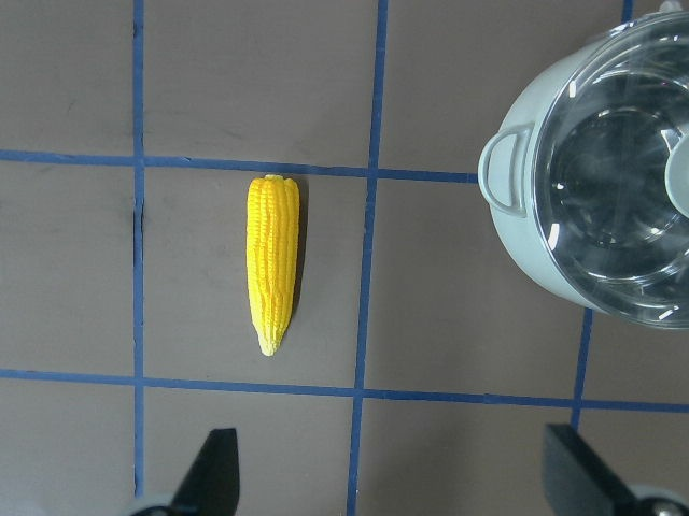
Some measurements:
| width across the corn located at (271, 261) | 4.7 cm. |
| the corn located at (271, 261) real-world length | 18.2 cm. |
